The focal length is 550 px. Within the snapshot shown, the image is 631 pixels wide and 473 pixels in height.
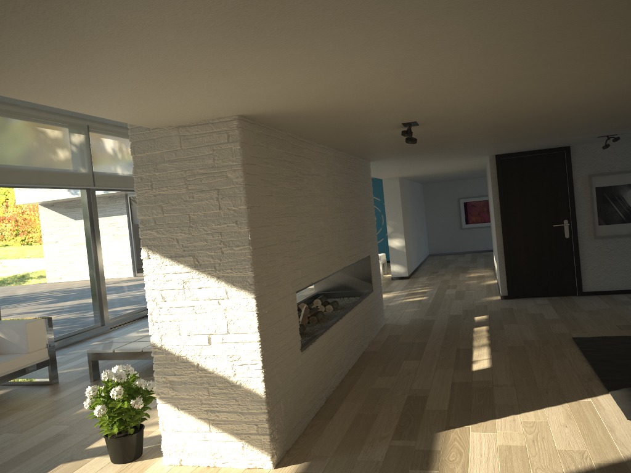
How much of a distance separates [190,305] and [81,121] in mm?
5558

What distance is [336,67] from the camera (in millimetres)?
2197

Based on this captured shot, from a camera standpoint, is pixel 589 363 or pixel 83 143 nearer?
pixel 589 363

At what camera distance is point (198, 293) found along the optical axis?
308cm

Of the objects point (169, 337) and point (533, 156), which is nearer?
point (169, 337)

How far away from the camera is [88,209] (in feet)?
25.4

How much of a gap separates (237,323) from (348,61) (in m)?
1.57

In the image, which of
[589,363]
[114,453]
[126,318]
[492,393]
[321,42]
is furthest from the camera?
[126,318]

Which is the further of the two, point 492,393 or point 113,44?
point 492,393

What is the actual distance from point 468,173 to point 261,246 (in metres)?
9.32

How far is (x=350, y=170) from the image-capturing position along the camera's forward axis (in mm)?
5449

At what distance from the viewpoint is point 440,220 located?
14634 mm

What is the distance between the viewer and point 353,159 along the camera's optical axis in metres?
5.63

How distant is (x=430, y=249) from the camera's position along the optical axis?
581 inches

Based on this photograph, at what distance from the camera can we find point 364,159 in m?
6.20

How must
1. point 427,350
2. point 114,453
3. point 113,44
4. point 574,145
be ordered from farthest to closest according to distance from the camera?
point 574,145
point 427,350
point 114,453
point 113,44

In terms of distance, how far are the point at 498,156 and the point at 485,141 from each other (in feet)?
6.35

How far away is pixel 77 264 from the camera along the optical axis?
7443 mm

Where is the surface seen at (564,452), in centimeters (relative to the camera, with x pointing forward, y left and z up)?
(287, -131, -118)

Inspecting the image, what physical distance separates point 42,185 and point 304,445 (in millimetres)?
5250

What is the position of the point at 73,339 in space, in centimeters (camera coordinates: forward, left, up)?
(719, 319, -145)

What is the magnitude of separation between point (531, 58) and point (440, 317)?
4.67 meters

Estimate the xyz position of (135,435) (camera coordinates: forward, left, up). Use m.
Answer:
(3.29, 1.08, -1.24)
